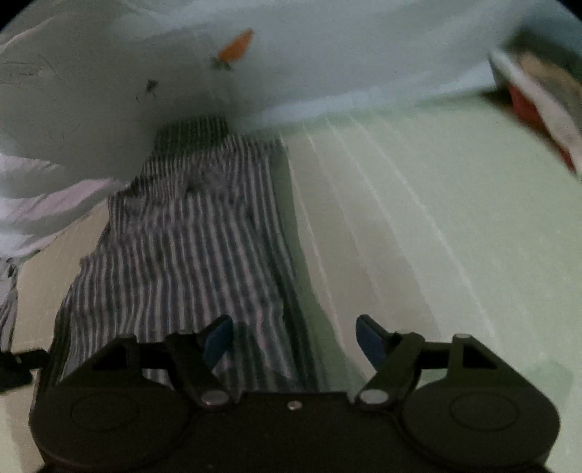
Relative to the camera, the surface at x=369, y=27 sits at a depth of 9 in.
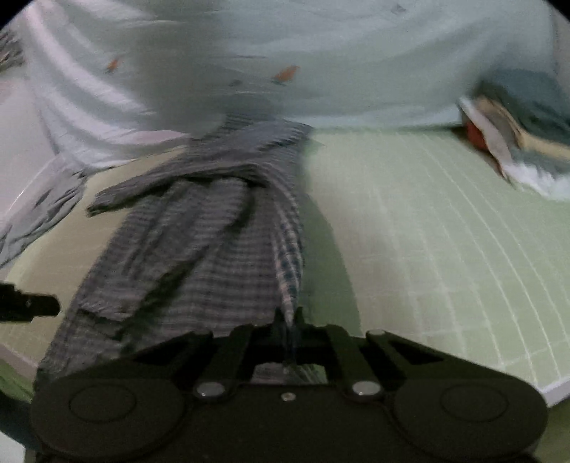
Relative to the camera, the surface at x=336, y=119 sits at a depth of 23 in.
